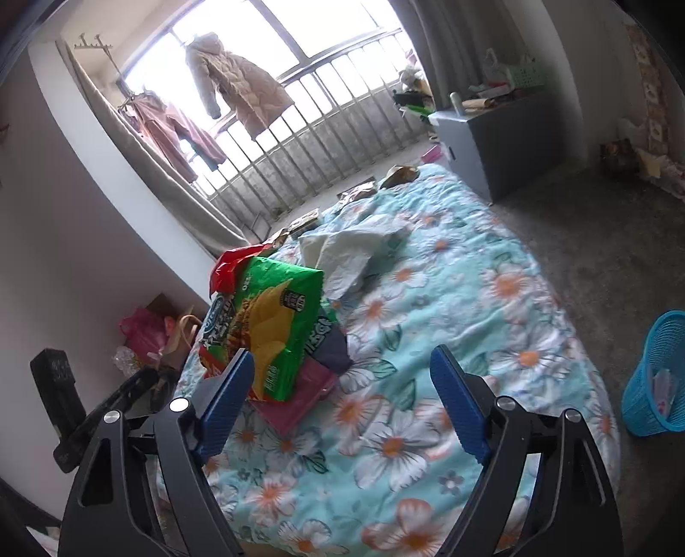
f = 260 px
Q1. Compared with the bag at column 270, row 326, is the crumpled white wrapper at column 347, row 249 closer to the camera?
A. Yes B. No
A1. B.

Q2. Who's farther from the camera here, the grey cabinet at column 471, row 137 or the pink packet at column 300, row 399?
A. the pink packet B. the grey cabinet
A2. B.

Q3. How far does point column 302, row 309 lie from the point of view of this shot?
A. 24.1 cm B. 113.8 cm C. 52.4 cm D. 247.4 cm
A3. A.

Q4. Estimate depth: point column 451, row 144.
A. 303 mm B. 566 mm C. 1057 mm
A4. C.

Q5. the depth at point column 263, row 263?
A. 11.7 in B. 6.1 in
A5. A.

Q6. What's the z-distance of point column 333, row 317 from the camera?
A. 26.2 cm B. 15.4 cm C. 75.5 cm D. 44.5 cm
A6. A.

